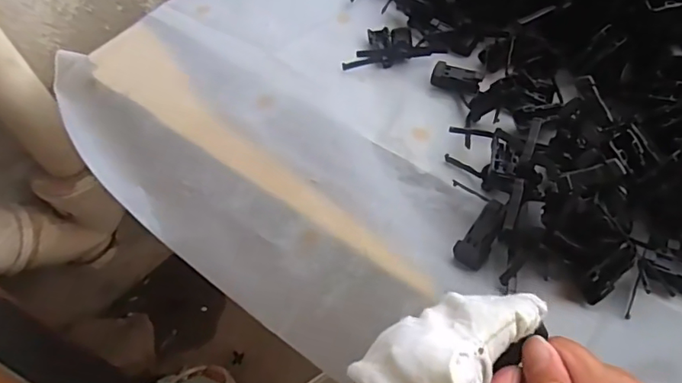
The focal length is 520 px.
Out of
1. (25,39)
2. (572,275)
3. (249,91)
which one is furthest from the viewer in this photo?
(25,39)

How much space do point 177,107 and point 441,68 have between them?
234mm

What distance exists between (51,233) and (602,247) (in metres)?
0.60

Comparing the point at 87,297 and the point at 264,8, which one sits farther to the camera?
the point at 87,297

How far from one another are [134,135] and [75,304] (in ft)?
1.54

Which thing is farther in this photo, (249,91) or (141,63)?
(141,63)

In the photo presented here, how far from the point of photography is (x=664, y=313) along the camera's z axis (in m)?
0.31

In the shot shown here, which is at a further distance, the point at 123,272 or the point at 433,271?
the point at 123,272

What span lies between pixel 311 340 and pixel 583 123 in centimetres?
24.8

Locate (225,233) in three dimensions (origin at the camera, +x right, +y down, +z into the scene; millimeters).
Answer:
(-82, 30, 422)

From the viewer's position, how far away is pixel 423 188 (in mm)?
407

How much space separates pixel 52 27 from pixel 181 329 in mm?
486

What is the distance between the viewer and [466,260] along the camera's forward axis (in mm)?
357

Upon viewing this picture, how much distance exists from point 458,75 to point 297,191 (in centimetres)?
17.3

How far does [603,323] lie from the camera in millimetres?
318

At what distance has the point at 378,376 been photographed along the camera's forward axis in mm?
237

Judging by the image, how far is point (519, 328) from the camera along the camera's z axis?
246mm

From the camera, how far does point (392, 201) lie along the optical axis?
1.321 feet

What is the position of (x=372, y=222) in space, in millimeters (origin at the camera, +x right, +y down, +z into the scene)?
(27, 22, 393)

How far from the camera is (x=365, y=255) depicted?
1.239 ft

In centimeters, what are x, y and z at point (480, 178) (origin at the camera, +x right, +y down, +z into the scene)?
(11.1, -1.0, 39.3)

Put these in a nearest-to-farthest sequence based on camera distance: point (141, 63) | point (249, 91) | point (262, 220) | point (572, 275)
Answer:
point (572, 275) < point (262, 220) < point (249, 91) < point (141, 63)

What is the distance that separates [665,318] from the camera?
0.31 m
